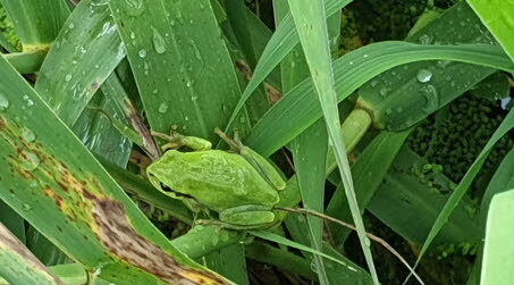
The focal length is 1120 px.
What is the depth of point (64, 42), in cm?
32.7
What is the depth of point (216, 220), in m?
0.311
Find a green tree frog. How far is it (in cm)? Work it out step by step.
Location: (219, 181)
Edges: (160, 158), (277, 202)
Size in the image = sqrt((277 - 160)^2 + (202 - 158)^2) = 125 px
Physical size: about 3.5 cm
Depth = focal length * physical size / size in the image = 1120 * 3.5 / 125 = 31.4 cm
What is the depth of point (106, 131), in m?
0.345
